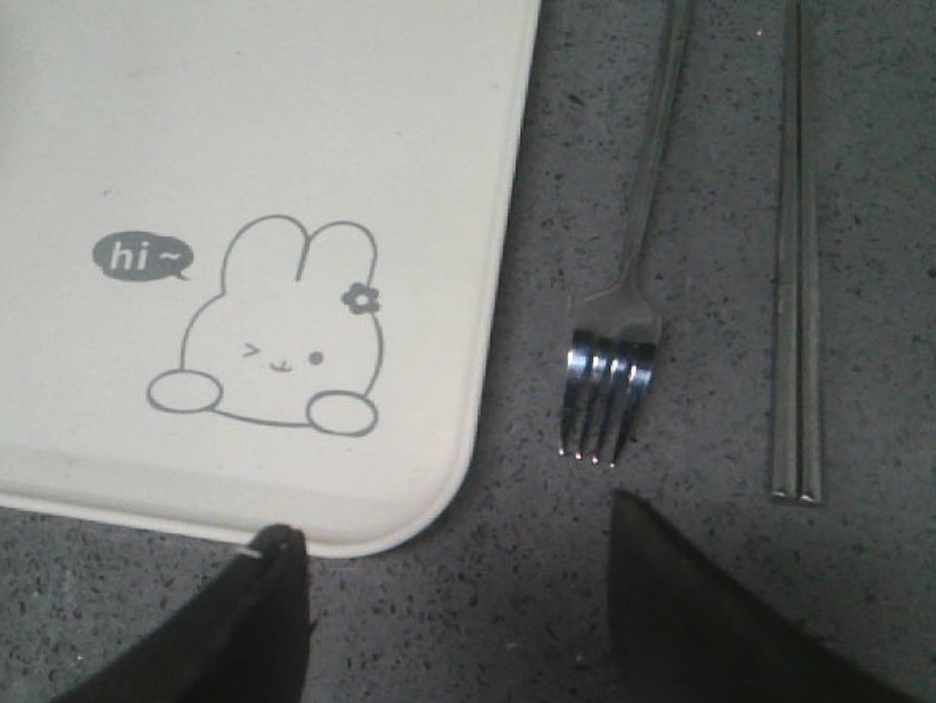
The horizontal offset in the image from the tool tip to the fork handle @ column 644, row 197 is 60 mm to the right.
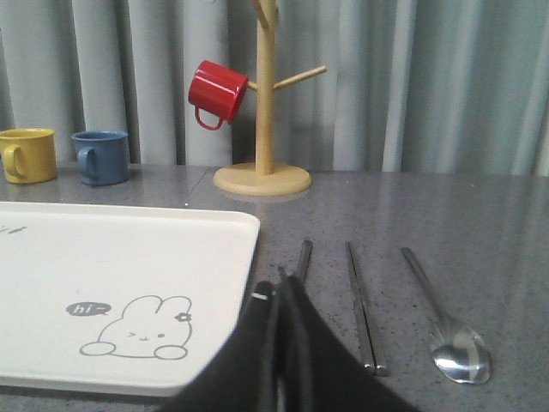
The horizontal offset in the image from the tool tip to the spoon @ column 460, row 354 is 116 mm to the right.
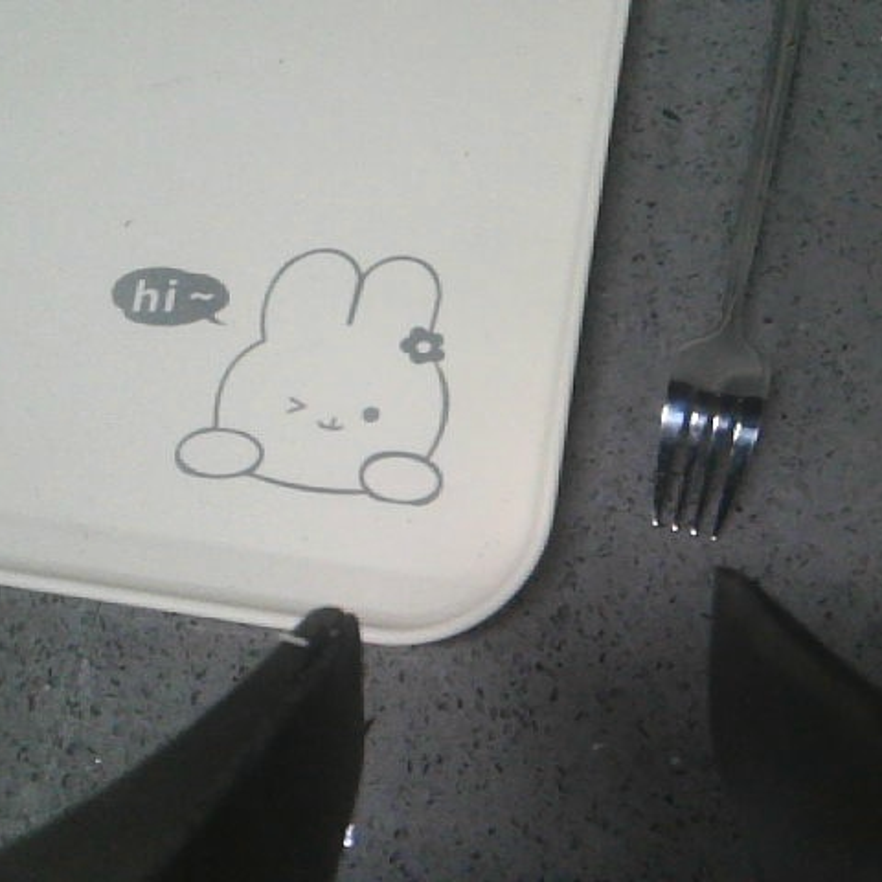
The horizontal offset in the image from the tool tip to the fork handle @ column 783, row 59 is 75 mm to the right.
